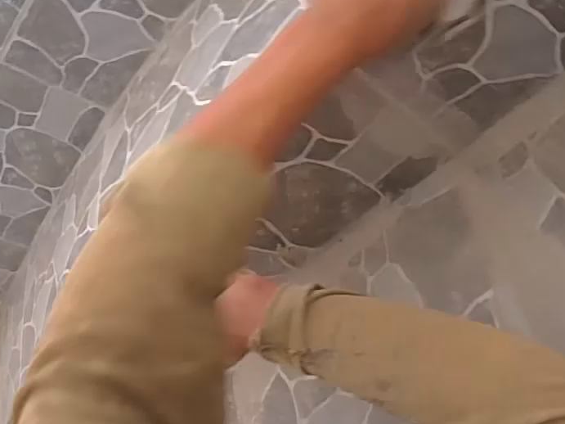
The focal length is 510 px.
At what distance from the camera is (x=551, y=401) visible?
22.3 centimetres

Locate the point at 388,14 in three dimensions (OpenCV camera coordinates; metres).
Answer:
(0.066, -0.134, 0.318)

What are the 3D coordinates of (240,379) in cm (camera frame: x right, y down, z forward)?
(-6.4, 23.2, 68.4)

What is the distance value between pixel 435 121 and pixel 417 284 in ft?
0.564

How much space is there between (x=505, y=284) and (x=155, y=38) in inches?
23.22

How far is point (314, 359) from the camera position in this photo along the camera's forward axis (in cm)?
32.7

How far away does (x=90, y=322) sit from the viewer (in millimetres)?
237

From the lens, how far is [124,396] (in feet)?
0.745

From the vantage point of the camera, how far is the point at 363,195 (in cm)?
56.2

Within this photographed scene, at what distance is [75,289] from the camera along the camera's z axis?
248 millimetres

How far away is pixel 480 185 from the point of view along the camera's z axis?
497mm

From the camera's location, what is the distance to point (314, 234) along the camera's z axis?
23.95 inches

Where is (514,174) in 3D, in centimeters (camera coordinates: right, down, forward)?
(23.2, -4.3, 47.3)

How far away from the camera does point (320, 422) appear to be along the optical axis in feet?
1.792
